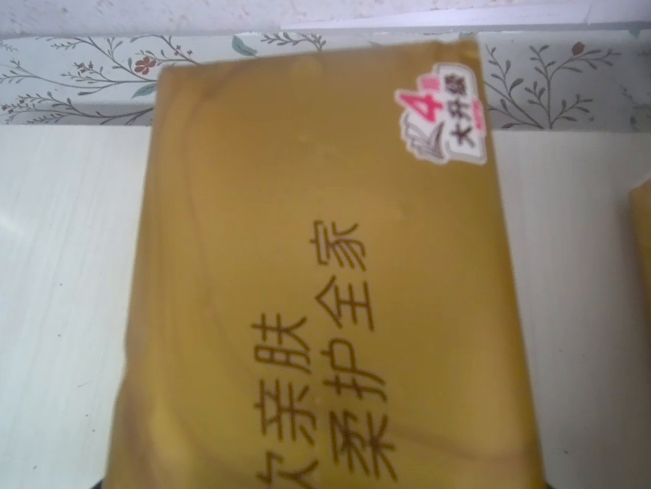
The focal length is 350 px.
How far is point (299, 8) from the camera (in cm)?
28.2
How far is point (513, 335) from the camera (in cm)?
6.6
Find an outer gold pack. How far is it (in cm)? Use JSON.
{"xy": [327, 457], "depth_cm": 5.6}
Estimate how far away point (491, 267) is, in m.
0.068
